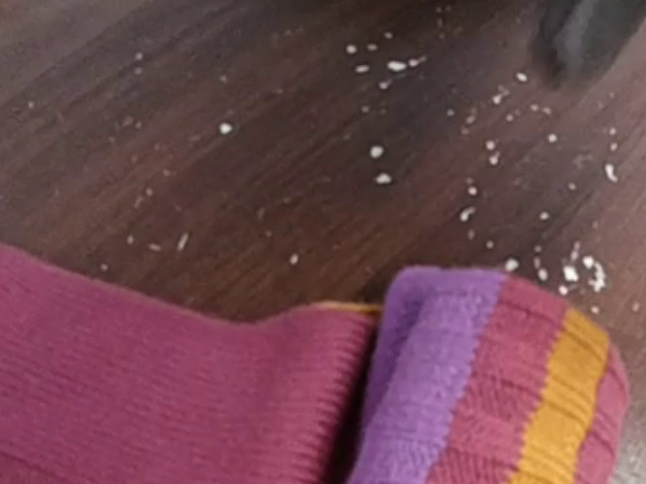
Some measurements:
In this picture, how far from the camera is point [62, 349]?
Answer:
About 118 mm.
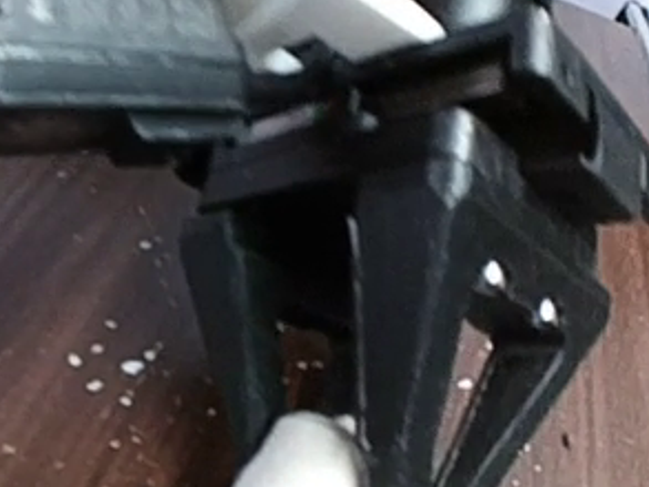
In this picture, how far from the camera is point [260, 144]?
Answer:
About 152 mm.
